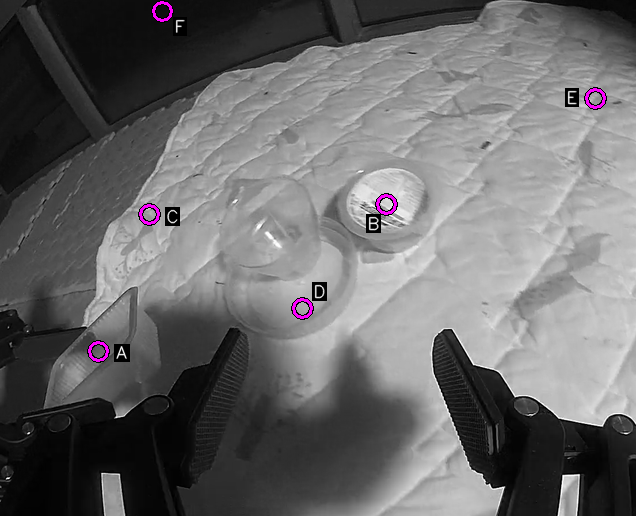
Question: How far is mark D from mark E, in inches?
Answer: Mark D and mark E sit about 14.4 inches from each other.

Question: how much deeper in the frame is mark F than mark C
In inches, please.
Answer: With mark C set to zero depth, mark F sits at 5.5 inches.

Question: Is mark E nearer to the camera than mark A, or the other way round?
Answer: Measured from the camera, the closer of mark A and mark E is mark A.

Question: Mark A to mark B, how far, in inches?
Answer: The estimated distance from mark B to mark A is 8.1 inches.

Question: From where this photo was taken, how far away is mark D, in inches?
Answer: The image puts mark D at a depth of 9.2 inches.

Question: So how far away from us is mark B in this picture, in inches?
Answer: The depth at mark B is 9.2 inches.

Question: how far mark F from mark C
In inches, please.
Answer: The direct distance between mark F and mark C works out to 17.8 inches.

